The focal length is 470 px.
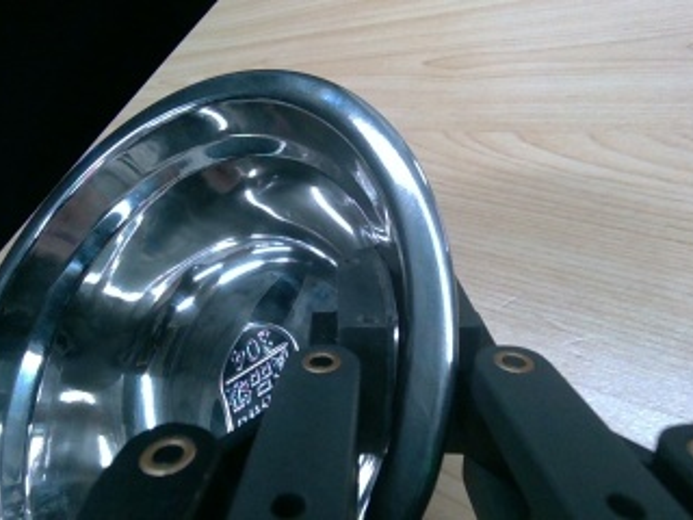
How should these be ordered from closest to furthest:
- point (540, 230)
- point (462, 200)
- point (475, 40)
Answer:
1. point (540, 230)
2. point (462, 200)
3. point (475, 40)

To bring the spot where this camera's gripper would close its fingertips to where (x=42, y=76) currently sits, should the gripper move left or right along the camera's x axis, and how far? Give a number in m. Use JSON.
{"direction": "left", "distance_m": 0.384}

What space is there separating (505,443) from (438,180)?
0.164 m

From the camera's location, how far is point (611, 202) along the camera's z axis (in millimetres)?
167

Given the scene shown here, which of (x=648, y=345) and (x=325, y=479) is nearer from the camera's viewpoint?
(x=325, y=479)

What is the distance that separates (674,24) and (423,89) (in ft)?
0.374

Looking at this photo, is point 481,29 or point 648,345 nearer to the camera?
point 648,345

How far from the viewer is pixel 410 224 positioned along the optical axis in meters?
0.085

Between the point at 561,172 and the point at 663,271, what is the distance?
0.056m

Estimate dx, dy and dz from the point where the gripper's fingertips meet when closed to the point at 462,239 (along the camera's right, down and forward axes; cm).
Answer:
(3.7, -1.5, 7.6)

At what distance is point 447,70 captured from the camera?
0.838 feet

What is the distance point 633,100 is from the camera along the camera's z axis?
18.8 centimetres

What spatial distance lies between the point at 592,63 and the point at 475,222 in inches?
3.75

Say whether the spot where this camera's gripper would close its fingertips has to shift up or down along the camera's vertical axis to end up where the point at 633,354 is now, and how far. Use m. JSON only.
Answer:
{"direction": "down", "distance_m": 0.021}

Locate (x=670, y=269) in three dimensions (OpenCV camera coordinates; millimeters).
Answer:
(101, 3, 145)

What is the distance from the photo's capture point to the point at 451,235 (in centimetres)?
19.2

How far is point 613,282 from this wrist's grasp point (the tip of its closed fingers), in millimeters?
86

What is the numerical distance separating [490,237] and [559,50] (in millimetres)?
110

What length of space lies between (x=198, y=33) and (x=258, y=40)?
0.409 ft

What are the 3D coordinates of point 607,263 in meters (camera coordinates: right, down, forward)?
(0.087, 0.001, 0.155)

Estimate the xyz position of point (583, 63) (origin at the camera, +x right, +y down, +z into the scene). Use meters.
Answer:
(0.107, -0.089, 0.211)

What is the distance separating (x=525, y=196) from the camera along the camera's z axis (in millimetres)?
186

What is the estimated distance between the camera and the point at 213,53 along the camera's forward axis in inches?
17.01

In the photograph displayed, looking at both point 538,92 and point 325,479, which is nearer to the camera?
point 325,479

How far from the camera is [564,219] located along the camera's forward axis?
0.172 m

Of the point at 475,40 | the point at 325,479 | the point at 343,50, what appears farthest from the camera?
the point at 343,50

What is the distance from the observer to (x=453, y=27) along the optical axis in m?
0.276
